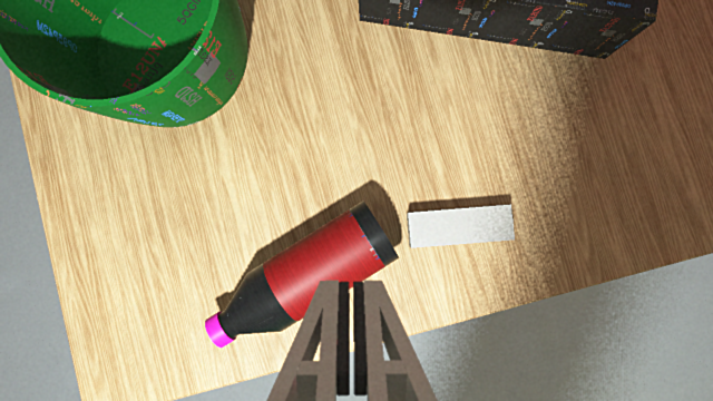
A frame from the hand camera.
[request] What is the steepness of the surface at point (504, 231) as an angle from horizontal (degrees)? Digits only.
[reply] 0
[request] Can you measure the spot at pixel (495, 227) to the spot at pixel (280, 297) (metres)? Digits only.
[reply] 0.206
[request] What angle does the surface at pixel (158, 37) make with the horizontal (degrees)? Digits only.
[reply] 0
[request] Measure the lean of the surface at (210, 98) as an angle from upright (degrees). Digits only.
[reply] 7
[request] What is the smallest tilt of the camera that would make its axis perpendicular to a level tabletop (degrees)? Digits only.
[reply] 5
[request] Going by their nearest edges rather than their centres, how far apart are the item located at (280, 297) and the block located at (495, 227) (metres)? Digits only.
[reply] 0.015
